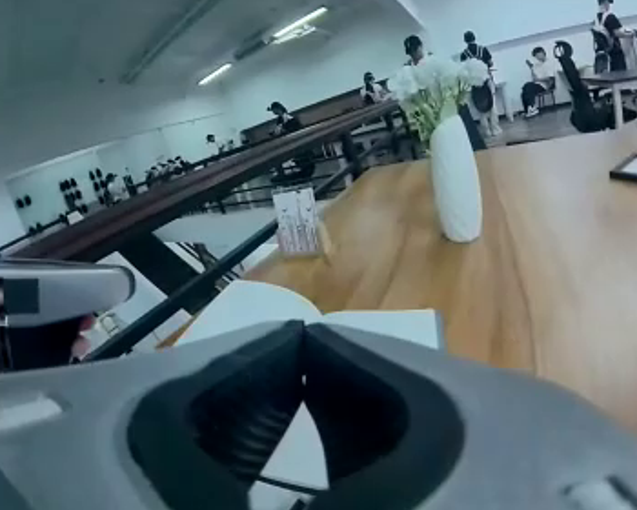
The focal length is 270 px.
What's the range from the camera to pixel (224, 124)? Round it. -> The depth is 5.0 metres.
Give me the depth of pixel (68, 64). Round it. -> 2.8 metres from the camera.
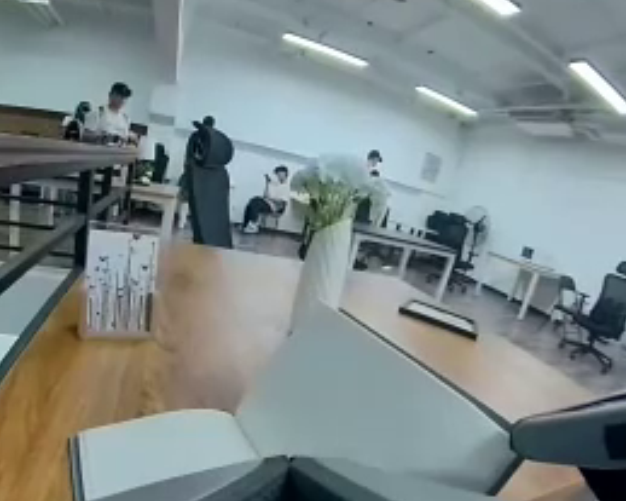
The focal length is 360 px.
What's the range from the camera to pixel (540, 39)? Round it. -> The depth is 3.9 metres.
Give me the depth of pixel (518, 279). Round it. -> 5.6 metres from the camera.
